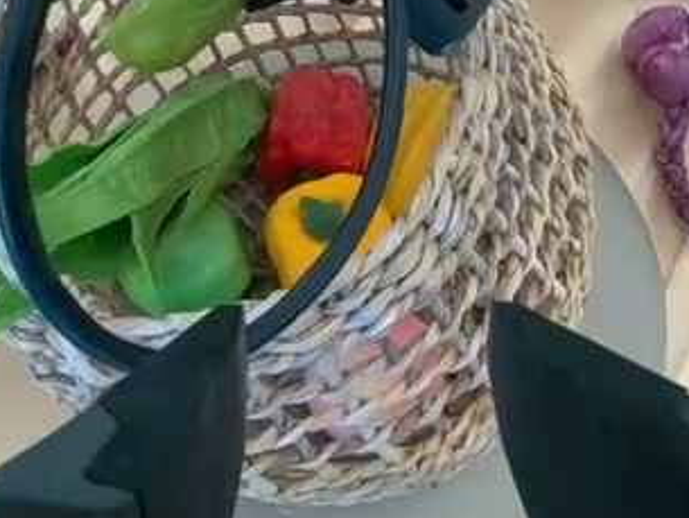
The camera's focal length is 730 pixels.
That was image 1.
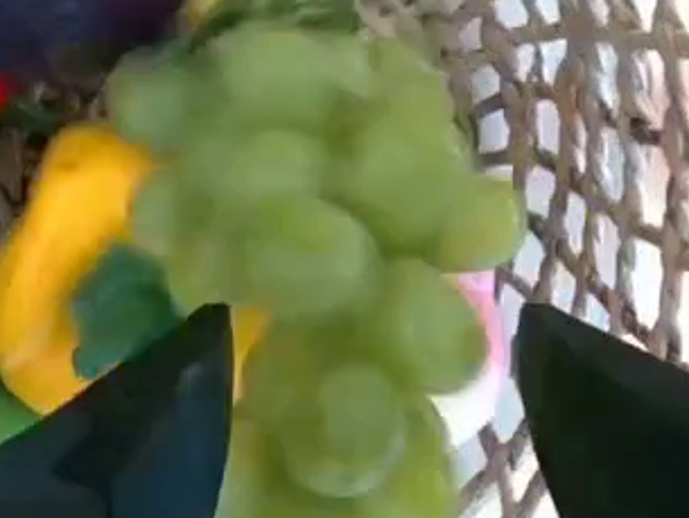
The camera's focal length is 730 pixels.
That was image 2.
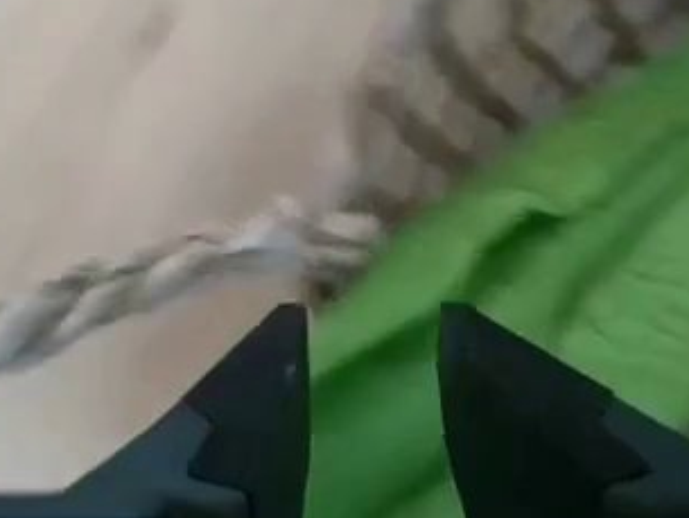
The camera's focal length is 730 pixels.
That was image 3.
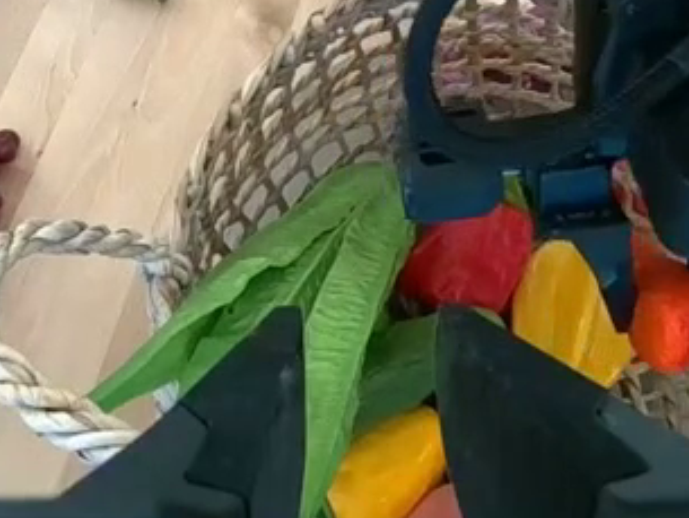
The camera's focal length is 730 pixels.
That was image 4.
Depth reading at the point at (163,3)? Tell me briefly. The camera is 53.7 centimetres from the point at (163,3).
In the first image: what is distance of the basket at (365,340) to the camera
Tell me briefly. It's about 26.5 centimetres away.
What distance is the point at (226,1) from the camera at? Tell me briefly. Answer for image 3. Looks like 25.4 centimetres.
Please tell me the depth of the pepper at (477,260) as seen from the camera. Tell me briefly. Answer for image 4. 39.3 centimetres, roughly.
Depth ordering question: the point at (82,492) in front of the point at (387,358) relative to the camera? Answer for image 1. yes
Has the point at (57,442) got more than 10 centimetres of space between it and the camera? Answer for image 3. yes
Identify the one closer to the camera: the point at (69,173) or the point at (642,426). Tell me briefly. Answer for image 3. That's the point at (642,426).
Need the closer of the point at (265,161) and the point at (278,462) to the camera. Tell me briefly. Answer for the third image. The point at (278,462) sits closer.
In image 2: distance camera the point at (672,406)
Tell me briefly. It's 7.6 centimetres away.
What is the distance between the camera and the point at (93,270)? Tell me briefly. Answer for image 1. Approximately 29.0 centimetres.
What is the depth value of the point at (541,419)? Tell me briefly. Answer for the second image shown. Approximately 9.8 centimetres.
